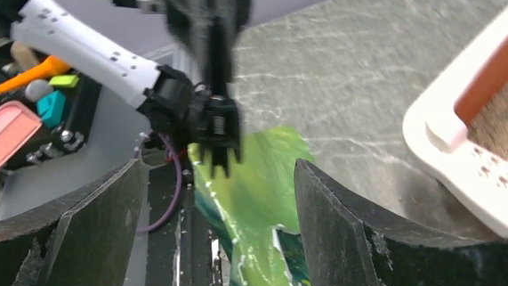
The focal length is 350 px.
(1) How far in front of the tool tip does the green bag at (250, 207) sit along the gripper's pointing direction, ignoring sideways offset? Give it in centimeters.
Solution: 6.2
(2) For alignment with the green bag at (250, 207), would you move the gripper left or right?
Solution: right
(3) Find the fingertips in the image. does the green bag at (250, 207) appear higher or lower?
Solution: lower
